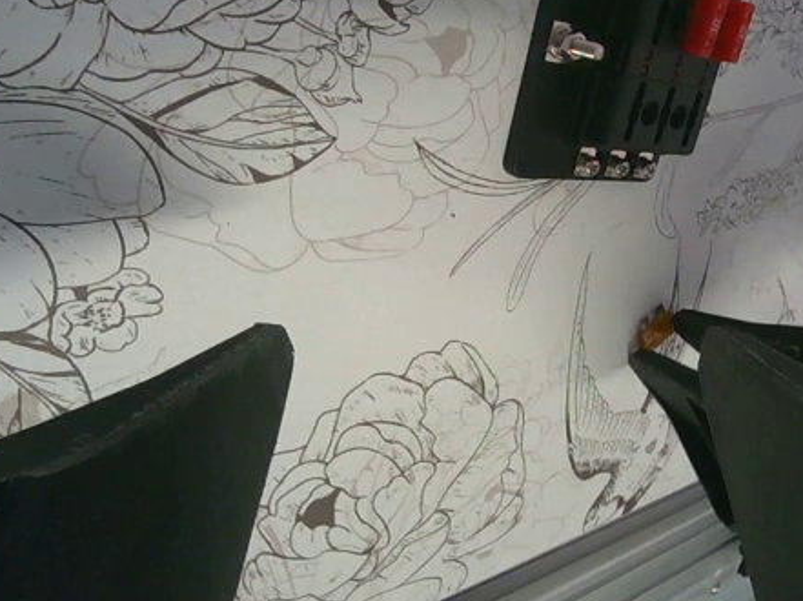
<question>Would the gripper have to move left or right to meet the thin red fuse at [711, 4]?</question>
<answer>right</answer>
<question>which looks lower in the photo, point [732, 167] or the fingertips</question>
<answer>the fingertips</answer>
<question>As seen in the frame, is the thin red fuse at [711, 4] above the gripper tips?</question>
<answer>yes</answer>
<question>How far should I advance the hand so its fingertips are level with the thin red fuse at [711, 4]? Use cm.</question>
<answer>11.2 centimeters</answer>
